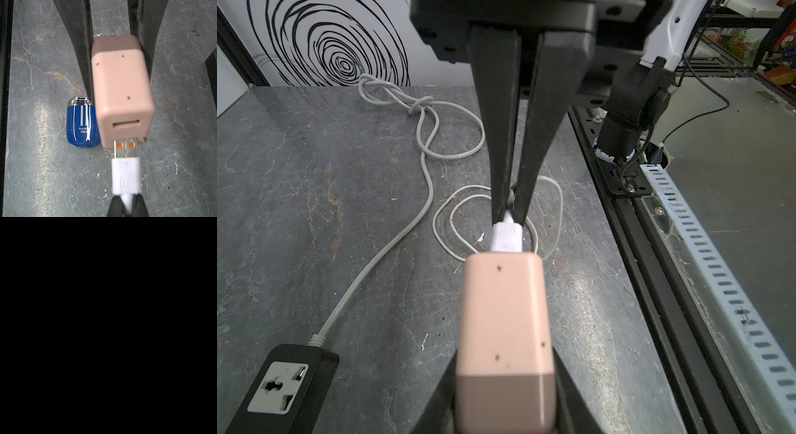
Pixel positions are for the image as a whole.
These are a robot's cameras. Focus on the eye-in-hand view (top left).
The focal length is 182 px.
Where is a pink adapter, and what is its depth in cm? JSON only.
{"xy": [121, 85], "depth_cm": 7.8}
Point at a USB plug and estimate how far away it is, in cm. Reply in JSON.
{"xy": [126, 168], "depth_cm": 8.8}
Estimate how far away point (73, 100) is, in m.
0.268
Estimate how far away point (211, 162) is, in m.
0.272
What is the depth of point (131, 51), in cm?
8.9
